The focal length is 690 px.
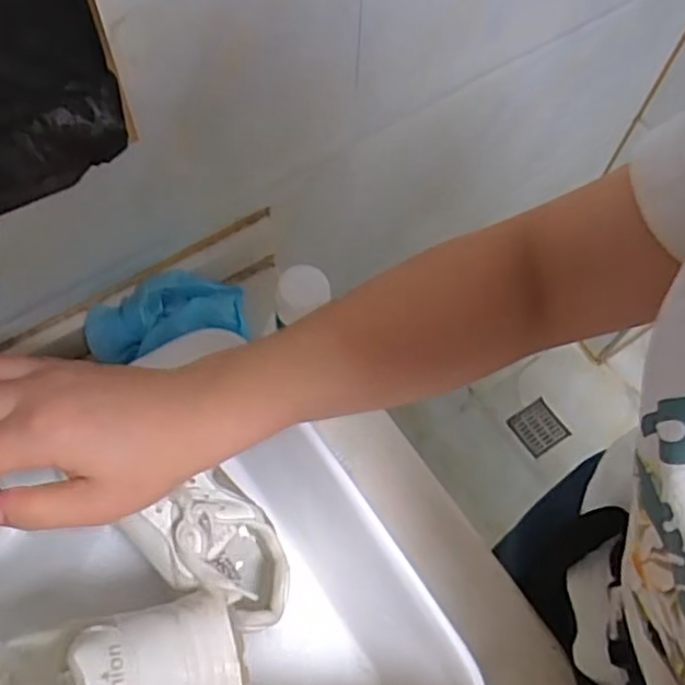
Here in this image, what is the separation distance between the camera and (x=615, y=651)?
0.480 metres

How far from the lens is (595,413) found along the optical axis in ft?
4.594

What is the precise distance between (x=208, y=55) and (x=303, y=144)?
15.8 cm

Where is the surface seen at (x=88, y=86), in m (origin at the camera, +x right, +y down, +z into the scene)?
(-0.154, -0.155, 0.418)

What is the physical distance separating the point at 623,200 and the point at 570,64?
1.780ft

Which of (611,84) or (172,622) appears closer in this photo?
(172,622)

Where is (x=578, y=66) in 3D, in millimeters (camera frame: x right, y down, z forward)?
(287, -337, 839)

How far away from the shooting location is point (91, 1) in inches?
15.12

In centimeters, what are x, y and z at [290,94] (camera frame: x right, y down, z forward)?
(-4.4, -20.9, 58.2)

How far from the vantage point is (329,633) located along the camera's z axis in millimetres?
569

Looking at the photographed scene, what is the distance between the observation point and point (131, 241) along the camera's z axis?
1.978 ft

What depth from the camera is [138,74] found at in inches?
18.91

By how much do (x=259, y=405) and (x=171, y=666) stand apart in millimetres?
167

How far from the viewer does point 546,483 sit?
4.565 feet

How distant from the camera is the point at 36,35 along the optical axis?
0.372 meters

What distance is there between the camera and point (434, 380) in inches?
15.88

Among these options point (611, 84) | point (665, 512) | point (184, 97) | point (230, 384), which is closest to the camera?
point (665, 512)

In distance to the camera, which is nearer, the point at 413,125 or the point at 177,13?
the point at 177,13

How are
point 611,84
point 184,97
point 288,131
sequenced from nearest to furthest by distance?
point 184,97 < point 288,131 < point 611,84

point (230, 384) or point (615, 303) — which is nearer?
point (230, 384)

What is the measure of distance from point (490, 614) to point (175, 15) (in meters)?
0.537

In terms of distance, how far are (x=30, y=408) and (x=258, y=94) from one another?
0.350 meters

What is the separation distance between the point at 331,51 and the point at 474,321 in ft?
1.029
